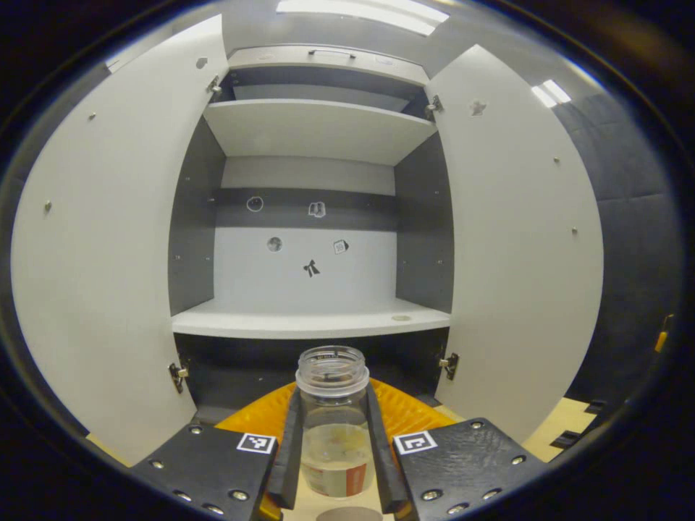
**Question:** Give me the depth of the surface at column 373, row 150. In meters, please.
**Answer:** 0.560 meters

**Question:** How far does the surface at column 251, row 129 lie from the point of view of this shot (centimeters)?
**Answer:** 42.4 centimeters

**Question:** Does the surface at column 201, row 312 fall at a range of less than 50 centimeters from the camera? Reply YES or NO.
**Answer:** YES

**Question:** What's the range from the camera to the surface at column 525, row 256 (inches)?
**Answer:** 9.4 inches

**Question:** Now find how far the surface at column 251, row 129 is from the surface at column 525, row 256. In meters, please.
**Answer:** 0.598 meters

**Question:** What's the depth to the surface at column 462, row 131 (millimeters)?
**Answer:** 335 millimeters

